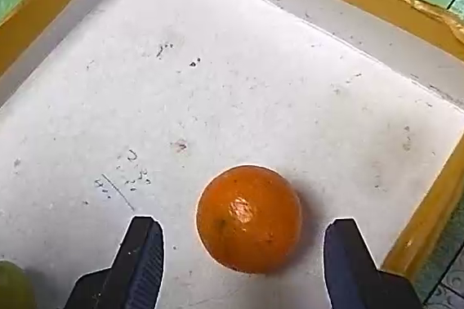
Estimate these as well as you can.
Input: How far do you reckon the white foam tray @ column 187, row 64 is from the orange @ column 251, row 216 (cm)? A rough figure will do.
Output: 9
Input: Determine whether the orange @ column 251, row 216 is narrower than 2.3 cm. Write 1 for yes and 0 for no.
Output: 0
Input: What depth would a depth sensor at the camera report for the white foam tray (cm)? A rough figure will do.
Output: 22
